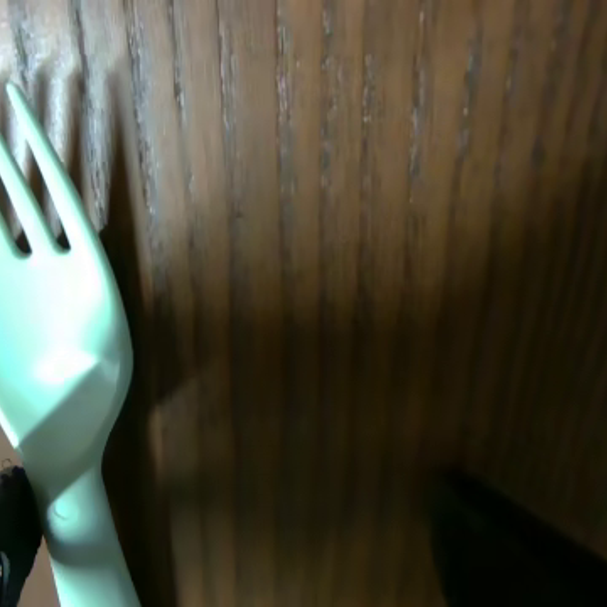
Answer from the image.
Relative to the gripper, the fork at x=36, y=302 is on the left.
